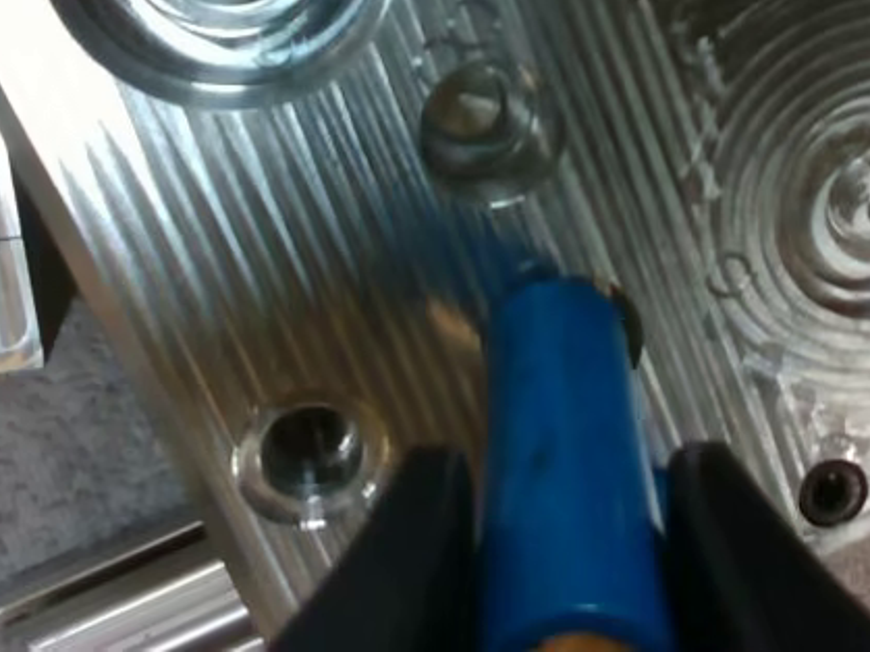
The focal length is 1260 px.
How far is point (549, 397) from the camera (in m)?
0.120
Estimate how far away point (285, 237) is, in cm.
15.3
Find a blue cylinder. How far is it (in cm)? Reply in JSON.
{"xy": [567, 547], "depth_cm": 9.4}
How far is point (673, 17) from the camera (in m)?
0.156
